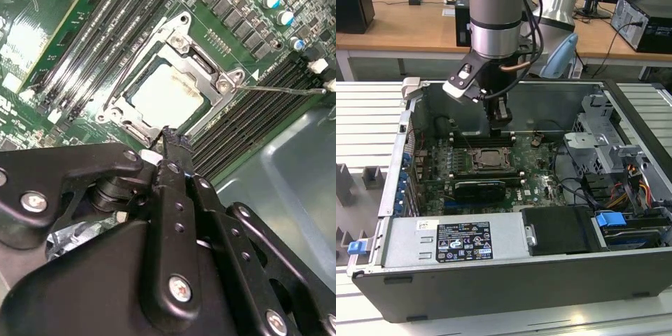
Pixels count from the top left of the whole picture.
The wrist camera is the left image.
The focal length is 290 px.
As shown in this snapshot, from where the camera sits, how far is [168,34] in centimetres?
19.2

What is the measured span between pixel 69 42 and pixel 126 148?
0.374 ft

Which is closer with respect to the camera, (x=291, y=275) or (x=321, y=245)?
(x=291, y=275)

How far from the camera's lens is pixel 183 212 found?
9.1 cm

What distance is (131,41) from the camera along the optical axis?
0.193 m

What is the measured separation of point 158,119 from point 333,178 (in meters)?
0.124

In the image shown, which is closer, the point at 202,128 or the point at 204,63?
the point at 204,63

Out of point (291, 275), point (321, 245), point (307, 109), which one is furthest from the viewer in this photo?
point (307, 109)

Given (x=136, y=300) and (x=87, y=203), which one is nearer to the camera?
(x=136, y=300)

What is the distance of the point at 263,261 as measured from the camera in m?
0.106

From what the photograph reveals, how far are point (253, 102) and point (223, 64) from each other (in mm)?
39

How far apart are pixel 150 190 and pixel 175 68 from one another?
12.0 cm

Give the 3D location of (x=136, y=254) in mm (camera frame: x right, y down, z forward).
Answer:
(-8, 22, 74)

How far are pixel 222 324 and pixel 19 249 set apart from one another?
0.051 metres

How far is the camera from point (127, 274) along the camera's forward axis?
0.068 meters

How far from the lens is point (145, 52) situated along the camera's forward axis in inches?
7.80

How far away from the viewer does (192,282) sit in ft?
0.218

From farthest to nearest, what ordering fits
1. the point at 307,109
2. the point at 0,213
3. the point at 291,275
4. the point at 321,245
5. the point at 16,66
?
the point at 307,109, the point at 16,66, the point at 321,245, the point at 291,275, the point at 0,213

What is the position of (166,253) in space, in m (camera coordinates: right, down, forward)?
(-0.001, 0.021, 0.070)

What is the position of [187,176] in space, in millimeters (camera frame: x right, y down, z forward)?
(8, 4, 132)

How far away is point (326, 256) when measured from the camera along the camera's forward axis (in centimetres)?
15.8

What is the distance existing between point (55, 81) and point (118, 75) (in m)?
0.046

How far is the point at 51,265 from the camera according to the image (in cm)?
6.1
